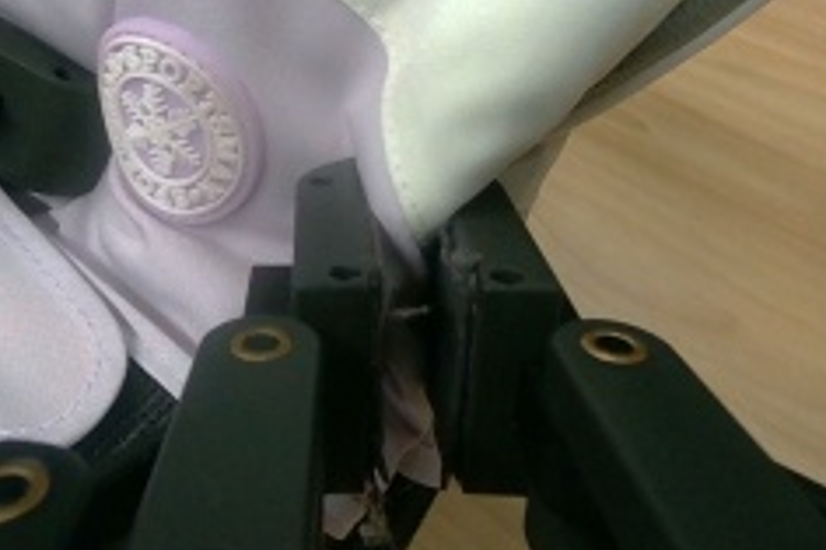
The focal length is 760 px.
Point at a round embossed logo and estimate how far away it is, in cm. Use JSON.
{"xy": [180, 134], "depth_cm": 10.8}
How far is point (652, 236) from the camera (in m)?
0.288
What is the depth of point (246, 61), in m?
0.100
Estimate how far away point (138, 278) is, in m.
0.126
